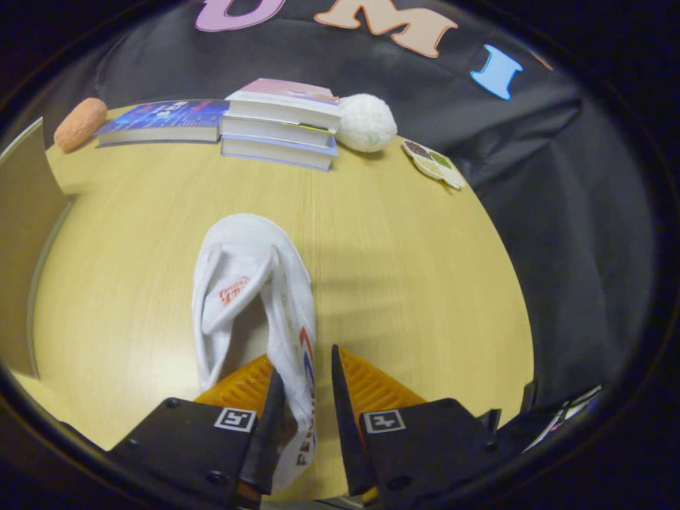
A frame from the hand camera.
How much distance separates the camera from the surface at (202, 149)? I'd say 0.271 m.
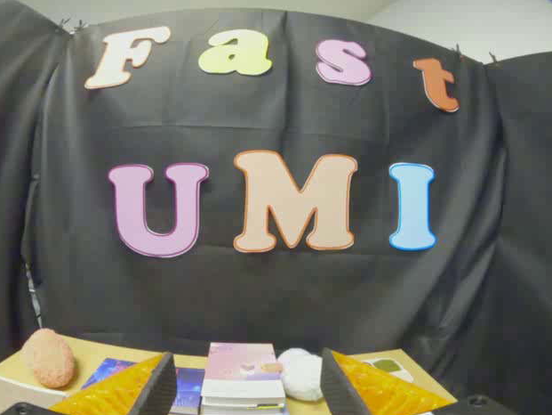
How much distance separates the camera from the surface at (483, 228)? I'd say 0.847 m.
